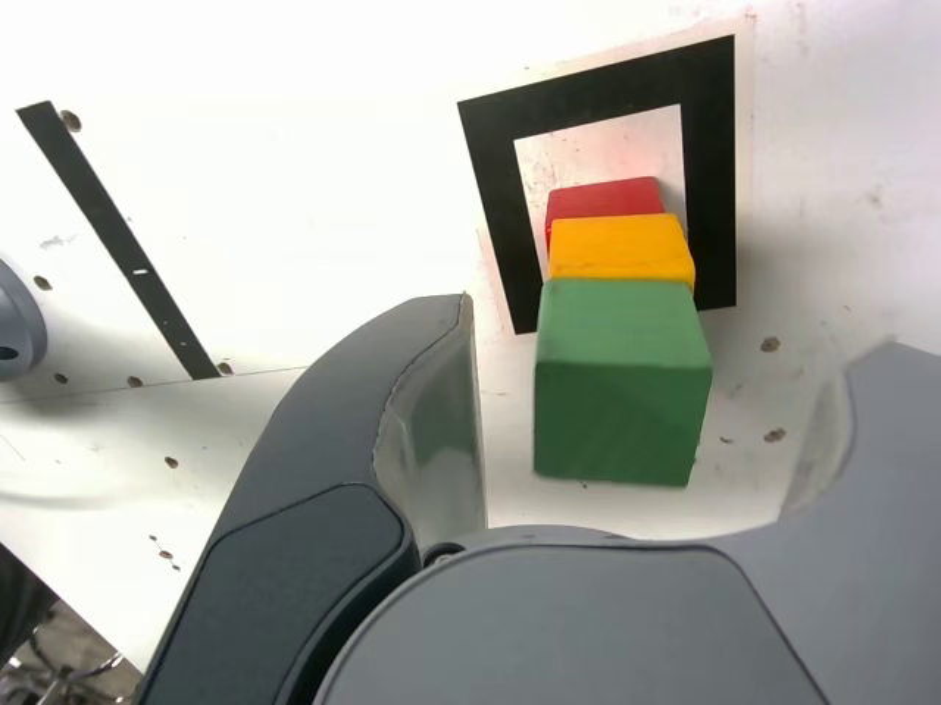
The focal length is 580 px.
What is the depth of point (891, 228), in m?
0.218
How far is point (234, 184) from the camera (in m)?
0.251
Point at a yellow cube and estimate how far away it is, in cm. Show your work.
Pixel: (641, 248)
Edge pixels: (551, 242), (688, 252)
Span in pixels = √((688 - 551)² + (252 - 242)²) = 137 px
Physical span ≈ 4.1 cm
Depth = focal length · physical span / span in pixels = 580 · 4.1 / 137 = 17.4 cm
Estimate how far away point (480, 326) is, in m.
0.274
